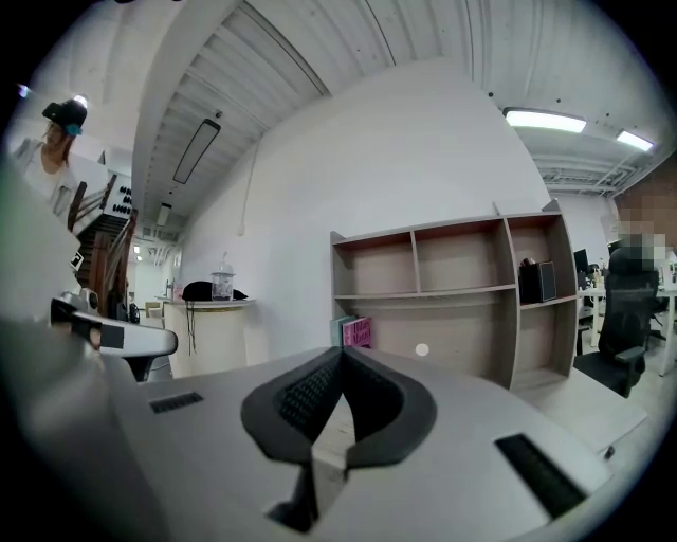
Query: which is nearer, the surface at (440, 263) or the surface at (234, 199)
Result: The surface at (440, 263)
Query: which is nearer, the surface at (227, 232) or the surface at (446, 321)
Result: The surface at (446, 321)
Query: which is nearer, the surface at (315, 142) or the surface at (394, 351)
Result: The surface at (394, 351)
